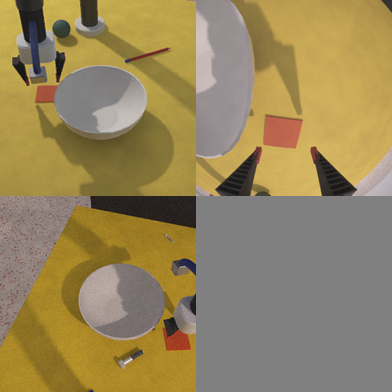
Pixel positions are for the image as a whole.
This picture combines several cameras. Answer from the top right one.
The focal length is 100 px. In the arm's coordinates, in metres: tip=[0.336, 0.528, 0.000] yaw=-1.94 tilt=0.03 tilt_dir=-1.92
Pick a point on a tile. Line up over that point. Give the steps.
Tile: at (281, 131)
Where the gripper would land: (285, 134)
Gap right in the picture ≈ -0.006 m
Gap up in the picture ≈ 0.006 m
Picture right, in the arm's axes = (cos(yaw), sin(yaw)) = (cos(-1.94), sin(-1.94)) = (-0.361, -0.933)
Picture up, in the arm's axes = (-sin(yaw), cos(yaw)) = (0.933, -0.361)
Move = gap right * picture right + gap up * picture up = -0.006 * (-0.361, -0.933) + 0.006 * (0.933, -0.361) = (0.008, 0.003) m
Target = tip + move = (0.336, 0.528) + (0.008, 0.003) = (0.344, 0.531) m
Length of the move = sqrt(0.008^2 + 0.003^2) = 0.009 m
Lined up already (within 0.02 m)? 0.009 < 0.02, so yes
